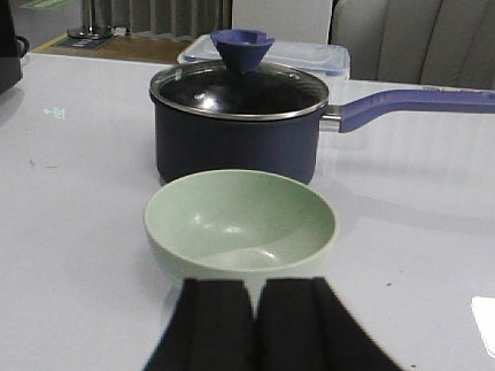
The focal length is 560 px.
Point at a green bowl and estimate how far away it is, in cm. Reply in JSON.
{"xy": [252, 226], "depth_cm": 45.9}
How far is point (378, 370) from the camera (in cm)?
8.4
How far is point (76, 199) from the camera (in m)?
0.517
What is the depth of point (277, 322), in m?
0.100
